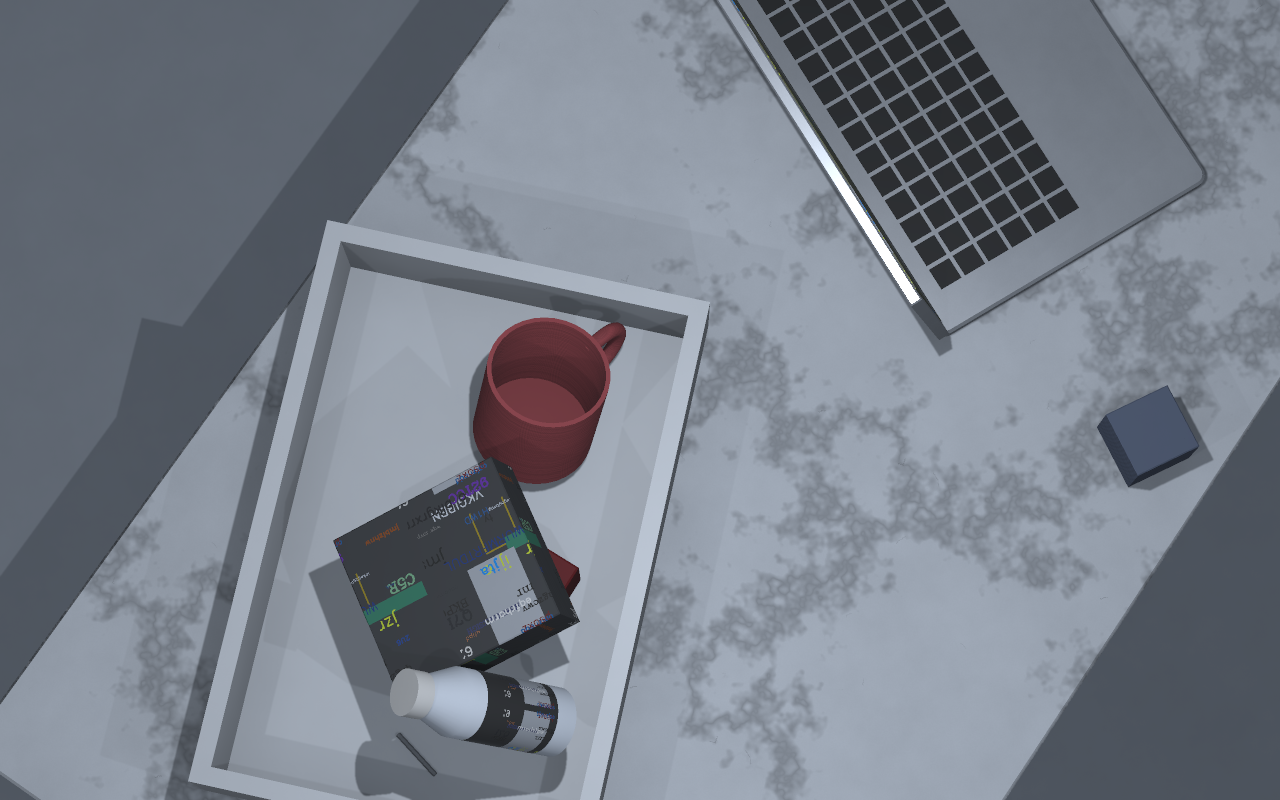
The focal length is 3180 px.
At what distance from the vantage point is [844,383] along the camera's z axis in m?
2.163

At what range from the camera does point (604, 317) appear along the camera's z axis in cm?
215.7

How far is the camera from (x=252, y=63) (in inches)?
120.81

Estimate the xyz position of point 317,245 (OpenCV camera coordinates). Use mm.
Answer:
(-308, -147, 3033)

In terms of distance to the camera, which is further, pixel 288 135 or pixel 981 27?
pixel 288 135

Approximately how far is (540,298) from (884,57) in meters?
0.294

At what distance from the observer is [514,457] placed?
6.871 ft

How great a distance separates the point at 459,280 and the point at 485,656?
275mm

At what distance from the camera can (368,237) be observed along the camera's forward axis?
2107mm

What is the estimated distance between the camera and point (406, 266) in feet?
7.013

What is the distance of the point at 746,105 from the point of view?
2202 mm

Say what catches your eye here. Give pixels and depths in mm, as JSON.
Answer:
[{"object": "laptop", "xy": [971, 135], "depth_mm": 2184}]

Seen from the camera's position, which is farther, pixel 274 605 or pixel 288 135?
pixel 288 135

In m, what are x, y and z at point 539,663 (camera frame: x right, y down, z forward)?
(-0.067, 0.176, 2.123)

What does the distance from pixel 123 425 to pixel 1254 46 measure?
1.239 metres

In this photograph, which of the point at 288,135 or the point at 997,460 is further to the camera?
the point at 288,135

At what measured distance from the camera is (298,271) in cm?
302.8

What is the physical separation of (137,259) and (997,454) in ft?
3.770
